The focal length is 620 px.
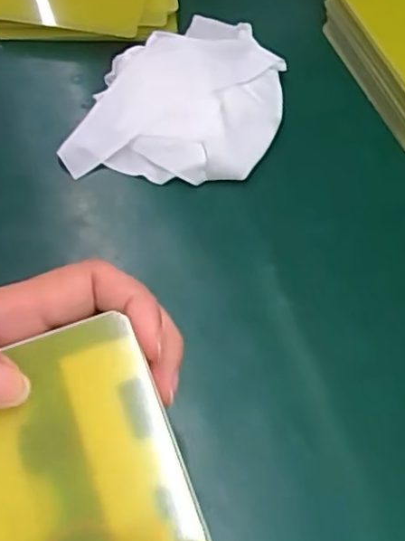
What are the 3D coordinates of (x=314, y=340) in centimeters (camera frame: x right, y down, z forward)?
(6.8, 4.0, 37.3)

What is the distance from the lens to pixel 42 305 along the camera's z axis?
0.724ft

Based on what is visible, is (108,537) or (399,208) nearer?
(108,537)

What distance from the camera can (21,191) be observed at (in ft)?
1.363

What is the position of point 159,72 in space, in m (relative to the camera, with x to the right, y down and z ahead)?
(-0.029, -0.140, 0.426)

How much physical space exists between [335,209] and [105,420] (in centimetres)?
25.4

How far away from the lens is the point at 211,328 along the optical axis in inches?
14.59

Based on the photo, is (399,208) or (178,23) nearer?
(399,208)

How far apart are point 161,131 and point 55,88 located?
0.311ft

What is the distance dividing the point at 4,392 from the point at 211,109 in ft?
0.900

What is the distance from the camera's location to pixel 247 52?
448 mm

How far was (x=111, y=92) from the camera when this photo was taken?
42.8 cm

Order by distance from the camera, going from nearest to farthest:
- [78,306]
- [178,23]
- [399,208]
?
[78,306]
[399,208]
[178,23]

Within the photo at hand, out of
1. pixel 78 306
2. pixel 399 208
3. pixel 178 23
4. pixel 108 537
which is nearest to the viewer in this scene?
pixel 108 537

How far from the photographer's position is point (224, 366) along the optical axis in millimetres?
361

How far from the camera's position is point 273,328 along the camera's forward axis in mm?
373

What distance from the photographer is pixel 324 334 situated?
1.229 feet

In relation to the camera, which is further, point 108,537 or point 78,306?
point 78,306

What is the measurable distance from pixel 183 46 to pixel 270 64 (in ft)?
0.213

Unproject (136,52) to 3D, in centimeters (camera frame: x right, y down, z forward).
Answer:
(-4.7, -15.7, 43.3)

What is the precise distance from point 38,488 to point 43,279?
0.069m

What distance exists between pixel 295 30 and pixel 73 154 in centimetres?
19.9

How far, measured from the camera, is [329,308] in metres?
0.382
